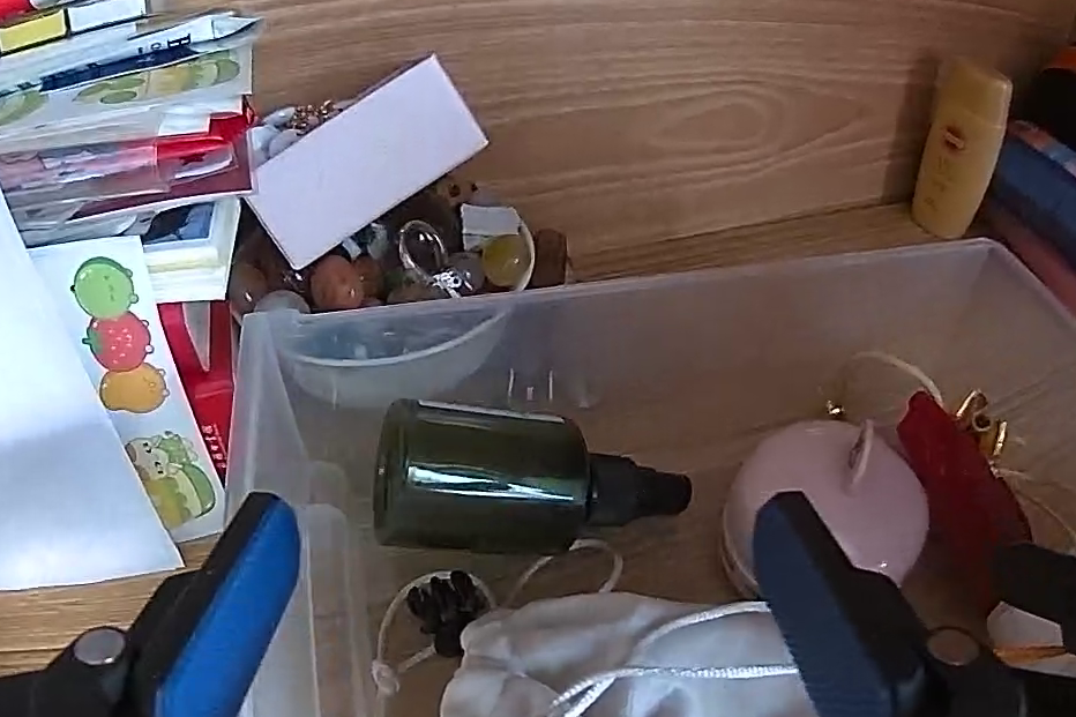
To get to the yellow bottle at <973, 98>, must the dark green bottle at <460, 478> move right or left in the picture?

Right.

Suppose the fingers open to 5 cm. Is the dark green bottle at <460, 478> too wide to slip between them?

No.

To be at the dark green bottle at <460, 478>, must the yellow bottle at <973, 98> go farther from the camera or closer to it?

Closer.

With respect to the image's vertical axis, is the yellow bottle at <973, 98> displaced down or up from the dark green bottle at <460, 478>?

Up.

